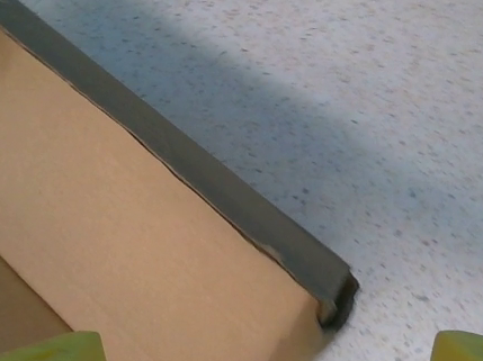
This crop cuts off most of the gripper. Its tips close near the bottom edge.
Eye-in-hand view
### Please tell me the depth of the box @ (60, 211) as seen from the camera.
It's about 27.4 cm away.

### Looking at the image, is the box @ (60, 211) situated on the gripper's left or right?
Left.

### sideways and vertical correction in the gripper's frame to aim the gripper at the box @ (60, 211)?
It's 12.7 cm left and 6.2 cm down.

